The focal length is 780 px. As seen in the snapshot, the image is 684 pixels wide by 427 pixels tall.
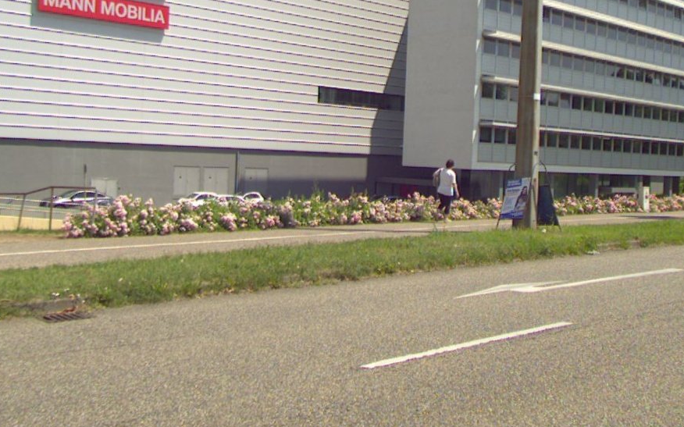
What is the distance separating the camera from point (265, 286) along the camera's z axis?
373 inches

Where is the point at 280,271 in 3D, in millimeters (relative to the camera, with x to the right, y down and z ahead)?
(-777, 699, 9841)

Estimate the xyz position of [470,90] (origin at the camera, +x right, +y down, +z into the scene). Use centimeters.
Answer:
(994, -920, 6034)

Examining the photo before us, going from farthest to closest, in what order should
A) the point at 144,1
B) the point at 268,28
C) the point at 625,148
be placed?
the point at 625,148 > the point at 268,28 > the point at 144,1

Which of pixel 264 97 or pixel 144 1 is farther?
pixel 264 97

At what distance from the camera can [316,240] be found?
12.8 m

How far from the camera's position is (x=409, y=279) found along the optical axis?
10.5 meters

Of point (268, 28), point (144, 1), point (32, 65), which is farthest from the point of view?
point (268, 28)

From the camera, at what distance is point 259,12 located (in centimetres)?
6627

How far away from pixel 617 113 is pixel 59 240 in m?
68.7

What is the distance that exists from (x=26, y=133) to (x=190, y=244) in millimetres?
46544

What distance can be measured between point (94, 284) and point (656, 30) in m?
78.8

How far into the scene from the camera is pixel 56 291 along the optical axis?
26.3ft

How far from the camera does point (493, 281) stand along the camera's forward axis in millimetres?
10330

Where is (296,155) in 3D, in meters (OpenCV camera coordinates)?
(-4.23, -5.05, 70.38)

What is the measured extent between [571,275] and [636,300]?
1.99m

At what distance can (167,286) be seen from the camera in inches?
341

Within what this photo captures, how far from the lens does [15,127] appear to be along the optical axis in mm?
53476

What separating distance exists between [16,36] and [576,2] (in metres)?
44.9

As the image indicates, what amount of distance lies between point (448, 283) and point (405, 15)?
233ft

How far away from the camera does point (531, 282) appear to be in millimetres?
10264

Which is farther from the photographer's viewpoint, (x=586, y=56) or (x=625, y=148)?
(x=625, y=148)

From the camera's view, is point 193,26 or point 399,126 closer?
point 193,26
